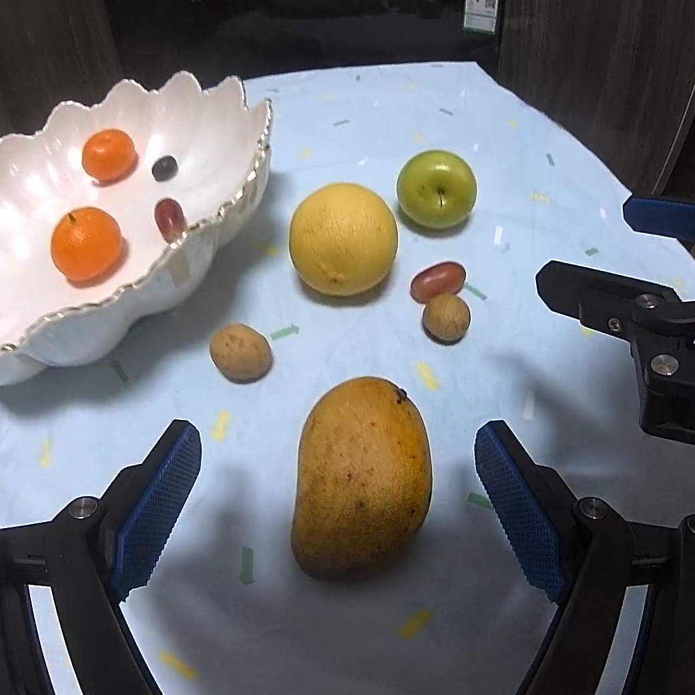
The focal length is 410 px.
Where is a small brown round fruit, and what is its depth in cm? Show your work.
Pixel: (448, 318)
Opposite edges: (424, 306), (467, 328)
Size in the image = √((467 − 424)² + (328 − 306)²) = 48 px
Real size ≈ 2.3 cm
Depth = focal length × real size / size in the image = 410 × 2.3 / 48 = 19.6 cm
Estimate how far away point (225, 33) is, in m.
0.47
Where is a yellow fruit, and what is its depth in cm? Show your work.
Pixel: (344, 230)
Opposite edges: (343, 183), (343, 296)
Size in the image = 296 − 183 = 113 px
Real size ≈ 5.5 cm
Depth = focal length × real size / size in the image = 410 × 5.5 / 113 = 20.0 cm
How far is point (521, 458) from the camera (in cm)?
9.1
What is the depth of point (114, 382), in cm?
18.6
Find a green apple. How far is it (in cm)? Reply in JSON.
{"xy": [436, 182], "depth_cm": 21.6}
